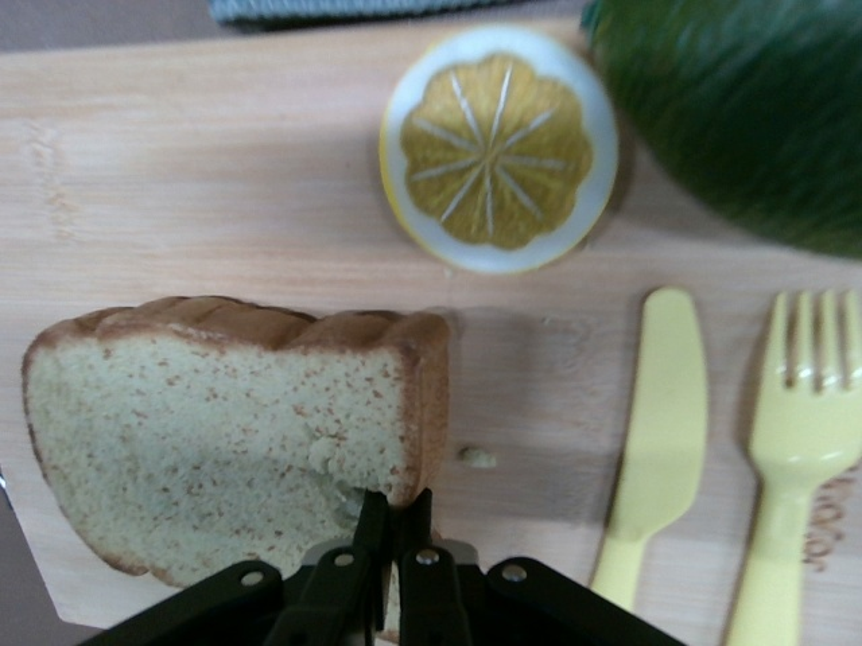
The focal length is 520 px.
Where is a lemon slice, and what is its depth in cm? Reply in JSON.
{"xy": [499, 133], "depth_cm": 12.6}
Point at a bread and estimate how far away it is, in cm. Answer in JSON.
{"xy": [210, 431], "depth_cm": 15.3}
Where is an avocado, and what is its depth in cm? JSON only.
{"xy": [741, 90], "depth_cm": 7.0}
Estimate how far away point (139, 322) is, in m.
0.15
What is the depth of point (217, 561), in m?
0.17
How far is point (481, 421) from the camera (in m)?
0.16
